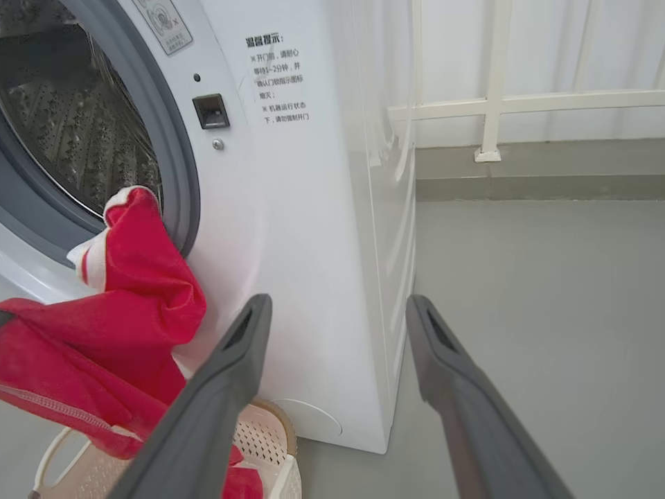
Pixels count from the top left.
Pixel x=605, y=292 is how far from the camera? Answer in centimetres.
63.2 centimetres.
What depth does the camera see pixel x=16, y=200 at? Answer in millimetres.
387 millimetres.
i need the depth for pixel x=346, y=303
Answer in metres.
0.280 metres.
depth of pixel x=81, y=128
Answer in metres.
0.528 metres.
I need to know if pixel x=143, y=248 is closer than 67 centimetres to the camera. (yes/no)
Yes.
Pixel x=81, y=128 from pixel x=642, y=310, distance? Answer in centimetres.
100.4 centimetres.
